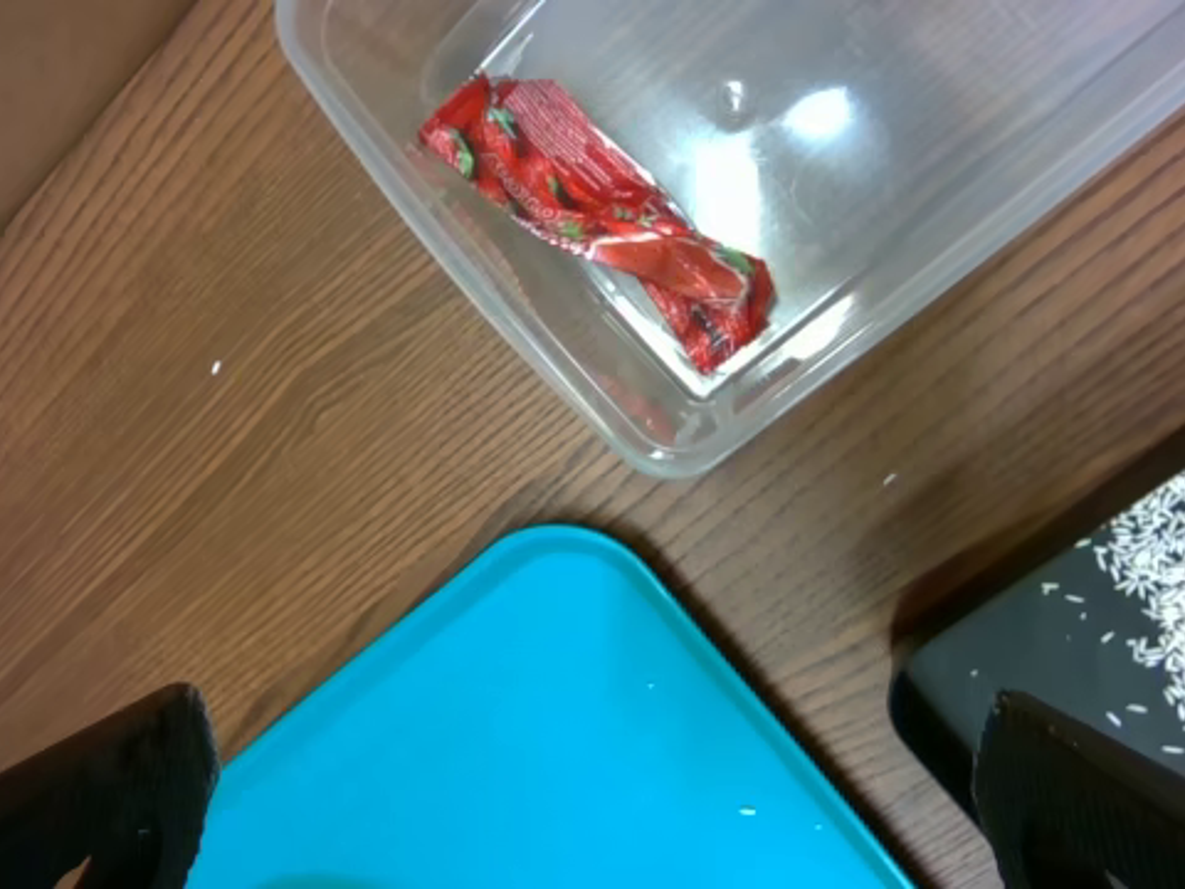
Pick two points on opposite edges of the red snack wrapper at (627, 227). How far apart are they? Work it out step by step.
Actual span ≈ 13.2 cm
Endpoints: (460, 90), (756, 332)
Span in pixels = √((756 - 460)² + (332 - 90)²) = 382 px
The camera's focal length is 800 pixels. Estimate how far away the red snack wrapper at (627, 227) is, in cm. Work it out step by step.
Distance from the camera = focal length × actual span / span in pixels = 800 × 13.2 / 382 = 27.6 cm
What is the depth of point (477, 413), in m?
0.342
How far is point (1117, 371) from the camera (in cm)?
28.4
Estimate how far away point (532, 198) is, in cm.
27.5
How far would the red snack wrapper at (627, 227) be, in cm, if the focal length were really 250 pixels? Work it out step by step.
Distance from the camera = focal length × actual span / span in pixels = 250 × 13.2 / 382 = 8.6 cm
